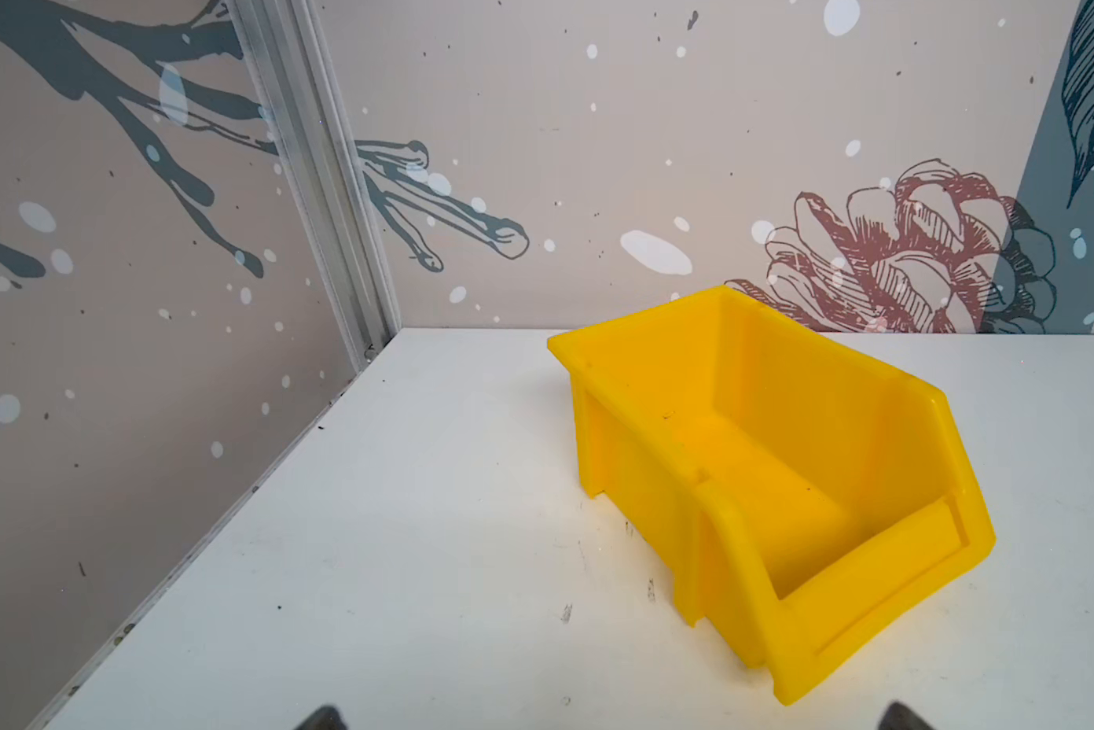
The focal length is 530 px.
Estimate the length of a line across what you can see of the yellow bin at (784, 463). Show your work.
Physical size ≈ 18.3 cm
Edges: (661, 306), (896, 616)
Apparent size = sqrt((896 - 661)^2 + (616 - 306)^2) = 389 px
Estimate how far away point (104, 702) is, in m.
0.221
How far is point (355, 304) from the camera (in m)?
0.493
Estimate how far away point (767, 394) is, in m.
0.304
